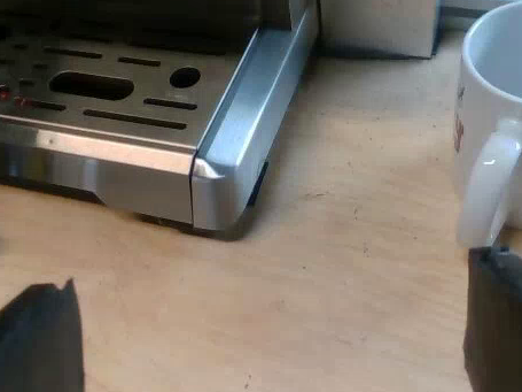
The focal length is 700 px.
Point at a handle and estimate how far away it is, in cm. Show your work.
Position in the image: (484, 214)
Endpoints: (470, 178), (507, 188)
Apparent size = √((507 − 470)² + (188 − 178)²) = 38 px
Real size ≈ 1.7 cm
Depth = focal length × real size / apparent size = 700 × 1.7 / 38 = 31.3 cm
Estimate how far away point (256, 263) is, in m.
0.395
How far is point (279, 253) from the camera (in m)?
0.398
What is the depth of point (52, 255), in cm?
41.8
